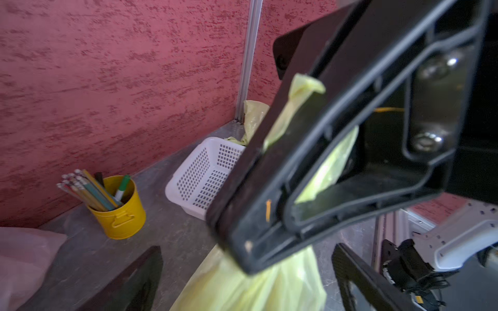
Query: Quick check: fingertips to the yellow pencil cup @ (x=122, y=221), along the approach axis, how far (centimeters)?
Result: around 22.0 cm
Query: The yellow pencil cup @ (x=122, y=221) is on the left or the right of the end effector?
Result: left
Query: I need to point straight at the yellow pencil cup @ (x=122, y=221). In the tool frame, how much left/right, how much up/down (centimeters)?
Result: left by 27.8 cm, then down by 21.3 cm
